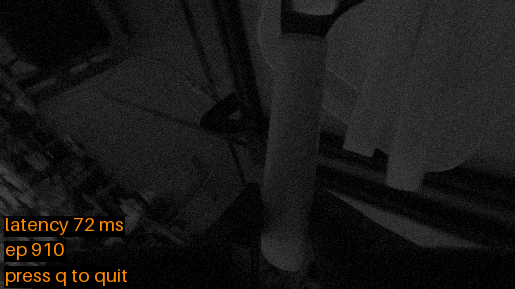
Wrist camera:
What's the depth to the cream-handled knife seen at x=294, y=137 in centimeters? 8.6 cm or so.
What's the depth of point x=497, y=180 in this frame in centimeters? 20.2 cm, roughly.
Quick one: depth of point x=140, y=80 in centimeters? Around 226.7 cm.
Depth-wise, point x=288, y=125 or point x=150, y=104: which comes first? That would be point x=288, y=125.
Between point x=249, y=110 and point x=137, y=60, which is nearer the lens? Point x=249, y=110, I think.
